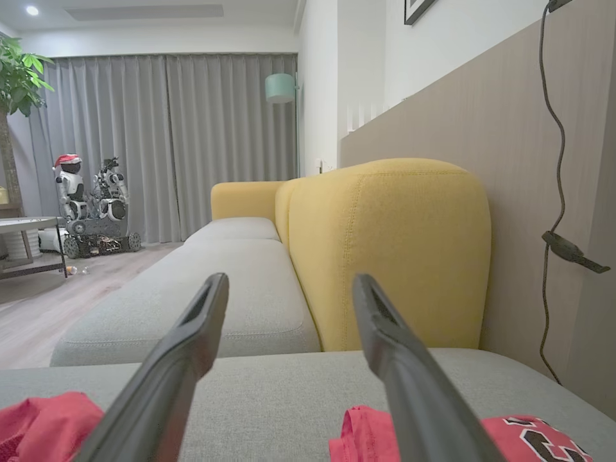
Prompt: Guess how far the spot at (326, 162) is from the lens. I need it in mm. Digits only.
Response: 2189

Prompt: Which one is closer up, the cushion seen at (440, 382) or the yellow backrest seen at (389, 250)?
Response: cushion

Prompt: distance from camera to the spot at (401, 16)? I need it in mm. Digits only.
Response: 1686

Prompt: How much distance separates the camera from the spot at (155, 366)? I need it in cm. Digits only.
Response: 6.9

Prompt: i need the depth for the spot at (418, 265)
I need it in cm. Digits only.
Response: 58.6

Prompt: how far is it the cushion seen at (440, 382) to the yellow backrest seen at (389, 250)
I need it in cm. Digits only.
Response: 52.6

